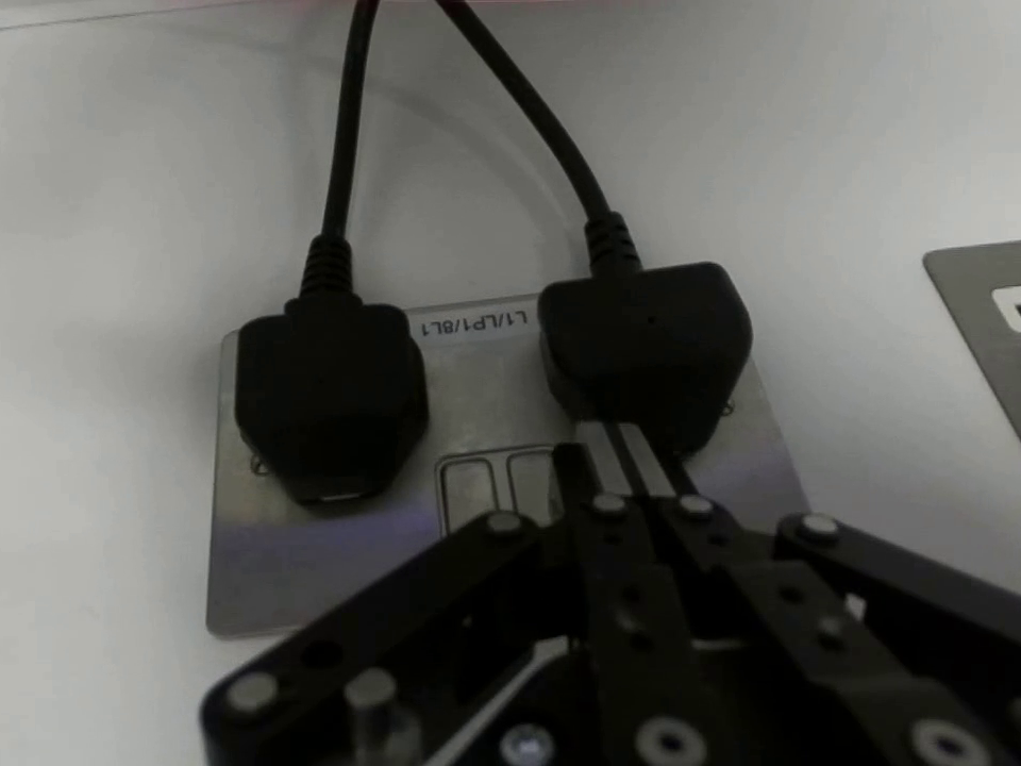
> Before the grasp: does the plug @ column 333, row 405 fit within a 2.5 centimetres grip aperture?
no
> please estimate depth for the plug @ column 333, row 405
roughly 17.1 centimetres
